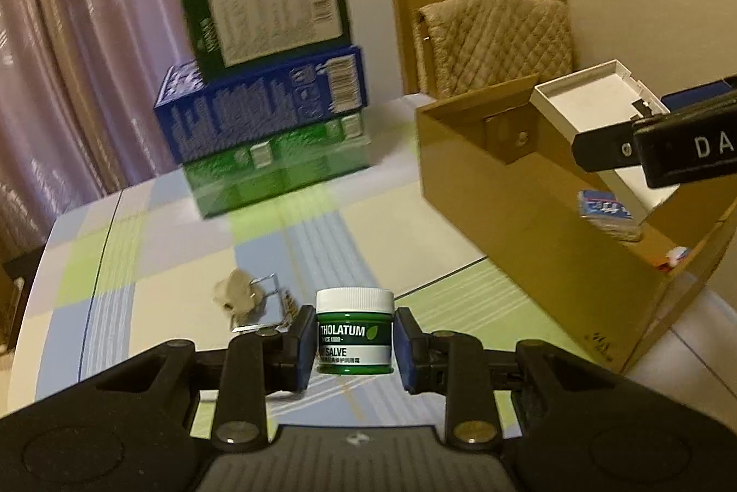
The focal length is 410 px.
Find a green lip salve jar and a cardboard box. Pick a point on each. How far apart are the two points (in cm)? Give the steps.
Green lip salve jar: at (356, 317), depth ≈ 13.9 cm
Cardboard box: at (202, 117), depth ≈ 47.8 cm
Offset across the image ≈ 25.3 cm
Depth offset = 47.8 − 13.9 = 33.9 cm
Total distance = √(offset across the image² + depth offset²) = √(25.3² + 33.9²) = 42.3 cm
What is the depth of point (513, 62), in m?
0.787
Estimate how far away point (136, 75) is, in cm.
124.5
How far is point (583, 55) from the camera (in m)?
0.871
